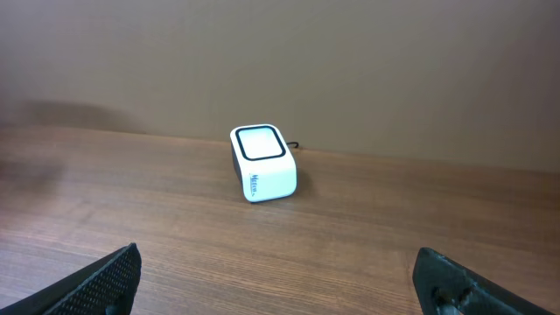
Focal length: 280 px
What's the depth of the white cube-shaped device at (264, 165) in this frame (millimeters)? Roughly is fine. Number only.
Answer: 440
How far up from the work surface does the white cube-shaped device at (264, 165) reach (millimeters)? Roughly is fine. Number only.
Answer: 86
